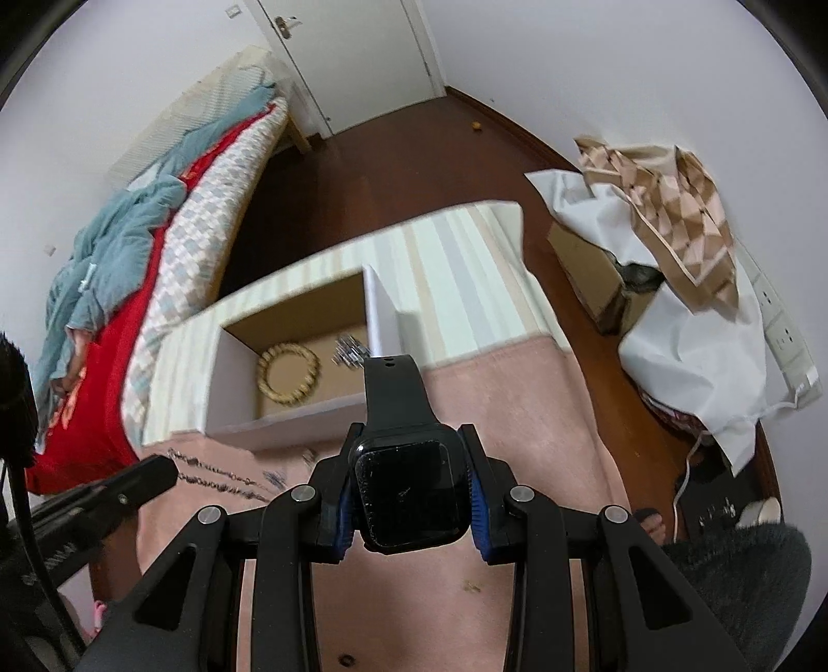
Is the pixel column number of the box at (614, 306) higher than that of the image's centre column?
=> yes
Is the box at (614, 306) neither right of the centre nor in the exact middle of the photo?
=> no
